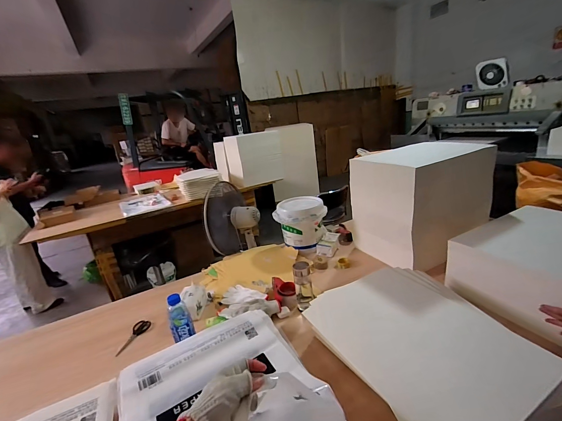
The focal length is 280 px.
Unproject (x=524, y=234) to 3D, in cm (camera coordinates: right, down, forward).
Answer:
(96.1, 9.5, 110.1)

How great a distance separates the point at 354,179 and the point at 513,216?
0.636 m

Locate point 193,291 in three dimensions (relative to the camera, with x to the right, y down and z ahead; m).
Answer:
(-0.348, 0.324, 1.126)

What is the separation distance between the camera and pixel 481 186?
1.178 metres

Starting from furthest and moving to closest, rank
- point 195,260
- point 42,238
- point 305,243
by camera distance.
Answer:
point 195,260 > point 42,238 > point 305,243

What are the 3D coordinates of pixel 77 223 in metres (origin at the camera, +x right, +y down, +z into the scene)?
(-1.632, 0.104, 2.290)

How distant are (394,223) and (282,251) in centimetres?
55.1

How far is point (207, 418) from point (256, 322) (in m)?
0.503

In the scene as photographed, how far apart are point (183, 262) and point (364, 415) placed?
217.3cm

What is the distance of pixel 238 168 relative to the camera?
2.816 m

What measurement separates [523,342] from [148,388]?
90.1 centimetres

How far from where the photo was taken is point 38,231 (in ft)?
6.975

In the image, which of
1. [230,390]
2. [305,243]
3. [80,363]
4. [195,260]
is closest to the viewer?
[230,390]

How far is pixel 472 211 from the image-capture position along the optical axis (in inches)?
45.69

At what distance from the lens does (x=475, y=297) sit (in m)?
0.984

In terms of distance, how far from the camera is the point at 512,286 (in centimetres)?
85.5

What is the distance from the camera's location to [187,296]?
1089 mm

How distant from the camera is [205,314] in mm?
1103

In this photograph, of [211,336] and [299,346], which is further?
[299,346]

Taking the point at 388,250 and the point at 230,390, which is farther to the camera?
the point at 388,250

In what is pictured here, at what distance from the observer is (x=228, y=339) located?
81.9cm

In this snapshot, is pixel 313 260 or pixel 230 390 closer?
pixel 230 390

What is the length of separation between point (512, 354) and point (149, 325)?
3.686ft
